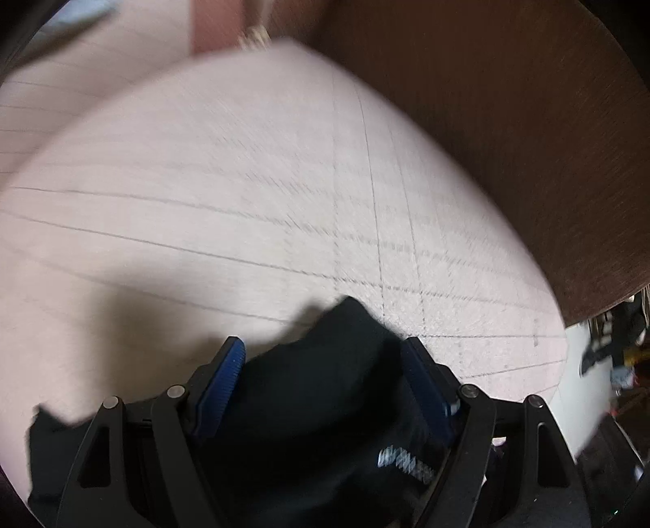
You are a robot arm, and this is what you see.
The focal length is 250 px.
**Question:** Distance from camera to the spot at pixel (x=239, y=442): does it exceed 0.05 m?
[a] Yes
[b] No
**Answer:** a

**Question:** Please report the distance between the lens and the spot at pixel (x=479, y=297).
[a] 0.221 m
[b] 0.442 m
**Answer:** a

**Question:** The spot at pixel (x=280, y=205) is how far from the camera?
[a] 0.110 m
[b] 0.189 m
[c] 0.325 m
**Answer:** b

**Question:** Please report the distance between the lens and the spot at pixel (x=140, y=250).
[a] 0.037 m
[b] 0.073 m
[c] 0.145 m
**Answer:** c

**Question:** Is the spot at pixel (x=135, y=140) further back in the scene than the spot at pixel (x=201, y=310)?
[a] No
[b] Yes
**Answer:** b

